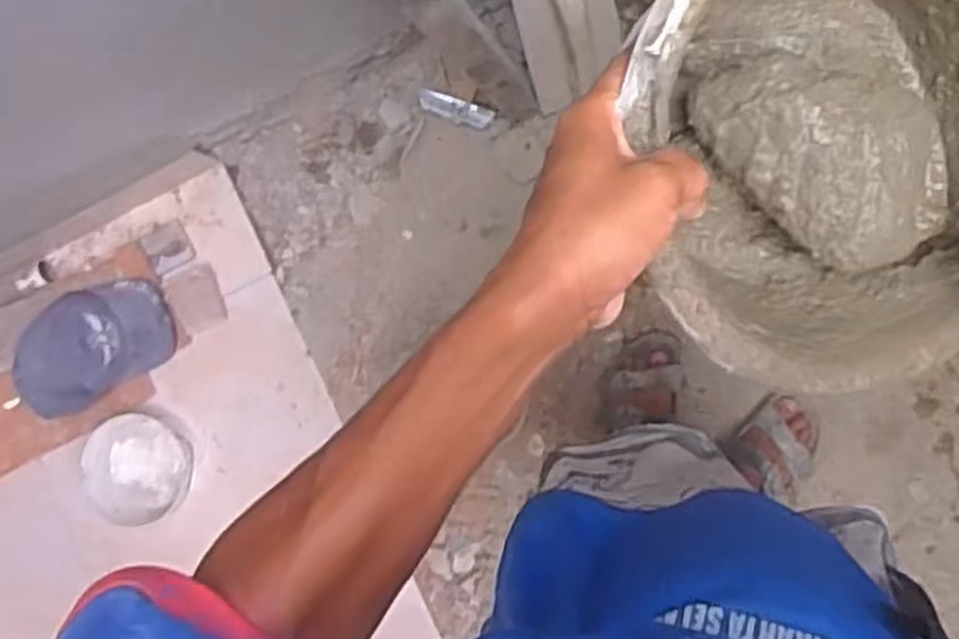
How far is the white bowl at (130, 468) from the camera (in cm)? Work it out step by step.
Endpoints: (136, 410), (136, 527)
True span ≈ 19.2 cm
Span in pixels = 527 - 410 = 117 px
Focal length ≈ 900 px
Depth = focal length * true span / span in pixels = 900 * 19.2 / 117 = 147.7 cm
